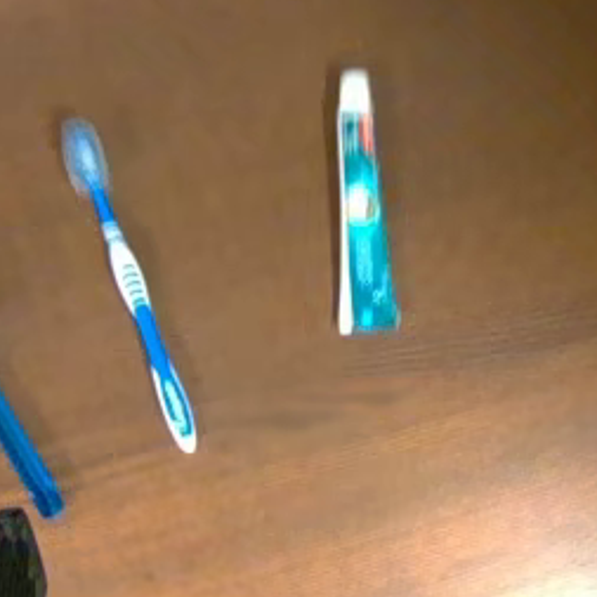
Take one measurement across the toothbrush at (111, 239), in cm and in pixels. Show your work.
Real size ≈ 18.9 cm
Edge pixels: (70, 118), (185, 452)
Size in pixels = √((185 - 70)² + (452 - 118)²) = 353 px
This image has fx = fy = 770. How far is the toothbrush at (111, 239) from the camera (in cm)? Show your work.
Distance = focal length · real size / size in pixels = 770 · 18.9 / 353 = 41.2 cm
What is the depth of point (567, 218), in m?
0.468
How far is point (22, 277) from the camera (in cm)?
41.4
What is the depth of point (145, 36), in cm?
44.2
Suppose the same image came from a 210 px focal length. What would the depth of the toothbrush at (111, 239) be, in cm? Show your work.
Distance = focal length · real size / size in pixels = 210 · 18.9 / 353 = 11.2 cm
